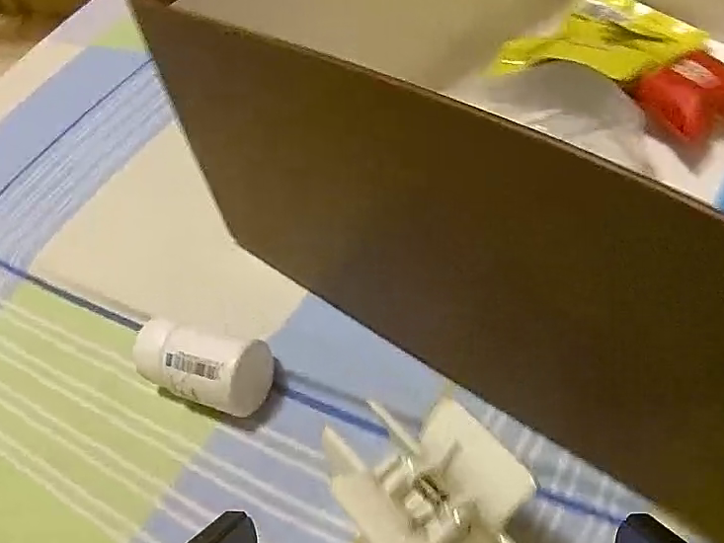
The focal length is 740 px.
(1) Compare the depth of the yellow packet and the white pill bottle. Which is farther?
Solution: the yellow packet
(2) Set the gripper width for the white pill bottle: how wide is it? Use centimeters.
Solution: 2.4 cm
